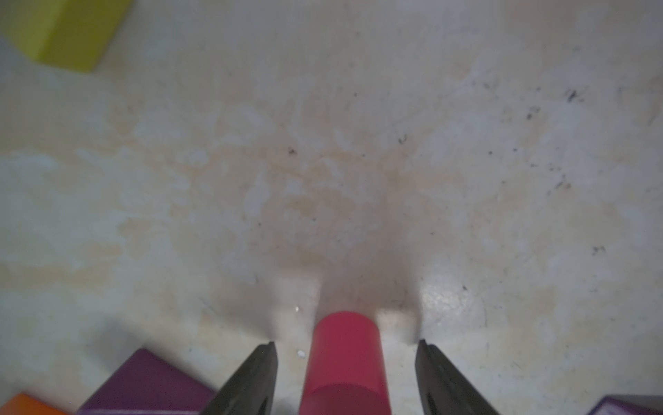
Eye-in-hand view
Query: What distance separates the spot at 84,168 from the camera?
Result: 7.9 cm
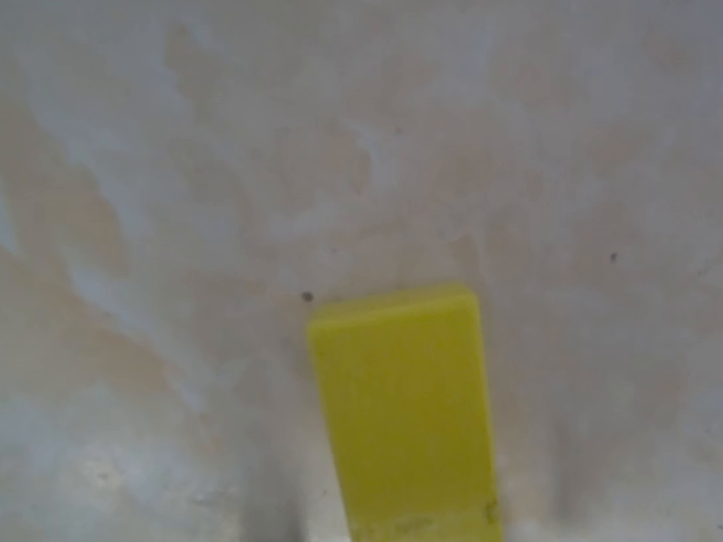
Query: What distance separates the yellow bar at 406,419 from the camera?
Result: 7.3 cm
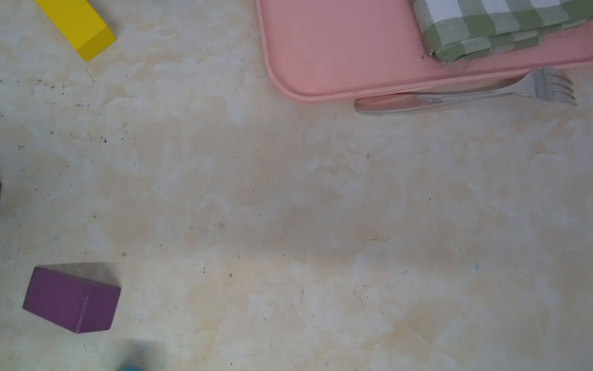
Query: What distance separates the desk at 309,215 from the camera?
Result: 23.4 cm
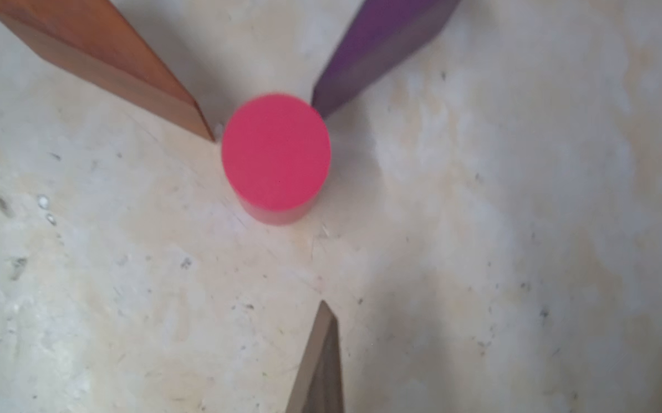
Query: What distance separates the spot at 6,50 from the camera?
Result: 13.2 cm
